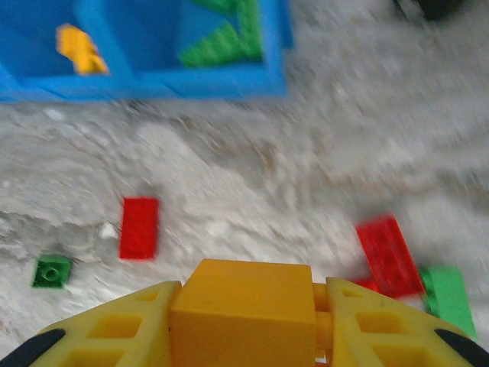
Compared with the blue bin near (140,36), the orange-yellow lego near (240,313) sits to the right in the photo.
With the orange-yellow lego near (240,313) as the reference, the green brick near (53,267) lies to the left in the picture.
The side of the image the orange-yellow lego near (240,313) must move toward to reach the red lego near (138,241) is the left.
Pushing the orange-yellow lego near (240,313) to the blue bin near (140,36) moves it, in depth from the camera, farther
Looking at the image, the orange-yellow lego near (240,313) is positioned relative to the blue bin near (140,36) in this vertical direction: down.
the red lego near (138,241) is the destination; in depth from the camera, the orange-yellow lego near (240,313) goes farther
